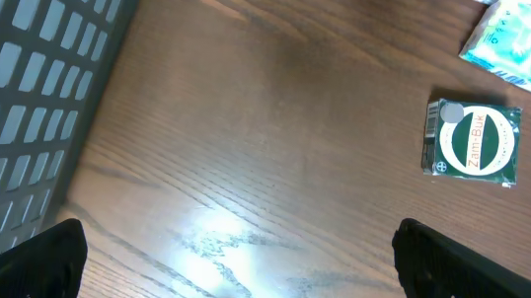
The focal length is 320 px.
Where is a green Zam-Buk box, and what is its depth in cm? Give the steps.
Position in the image: (472, 129)
Opposite edges: (467, 178), (476, 104)
Size in pixels = √((476 - 467)² + (178 - 104)²) = 75 px
Real size ≈ 6.0 cm
Distance from the camera = focal length · real size / size in pixels = 320 · 6.0 / 75 = 25.6 cm
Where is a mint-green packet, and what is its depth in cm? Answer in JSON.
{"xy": [506, 46], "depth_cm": 25.2}
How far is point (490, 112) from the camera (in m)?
0.254
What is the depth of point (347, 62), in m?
0.295
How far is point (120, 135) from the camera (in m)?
0.321
